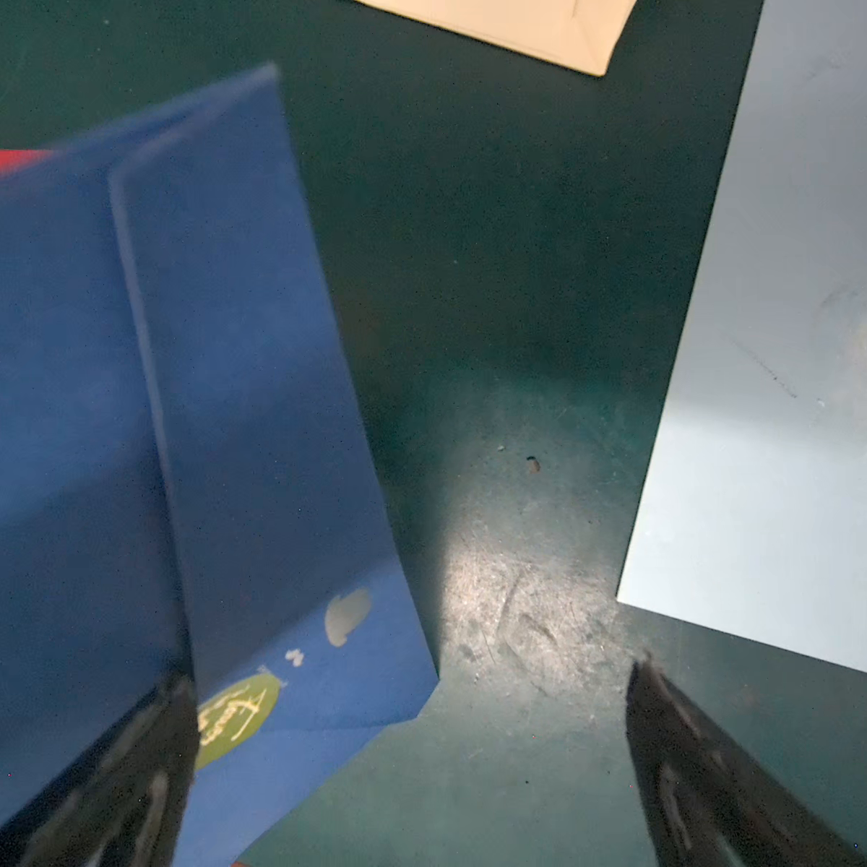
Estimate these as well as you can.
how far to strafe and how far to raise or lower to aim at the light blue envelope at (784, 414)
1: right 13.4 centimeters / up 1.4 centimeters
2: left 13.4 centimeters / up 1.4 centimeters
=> 1
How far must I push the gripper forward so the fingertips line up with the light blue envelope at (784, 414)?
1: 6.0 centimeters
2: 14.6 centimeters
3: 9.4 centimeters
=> 3
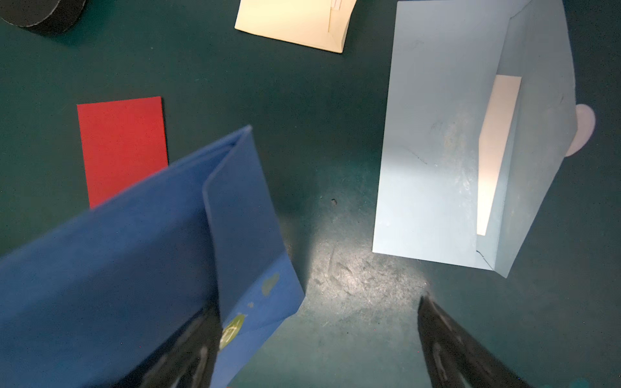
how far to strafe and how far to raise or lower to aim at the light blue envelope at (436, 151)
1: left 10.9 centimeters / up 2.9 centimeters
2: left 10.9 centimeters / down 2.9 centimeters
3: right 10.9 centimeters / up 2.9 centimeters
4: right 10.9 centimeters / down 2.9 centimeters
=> 3
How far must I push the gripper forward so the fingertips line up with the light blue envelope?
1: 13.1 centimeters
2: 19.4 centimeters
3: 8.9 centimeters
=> 1
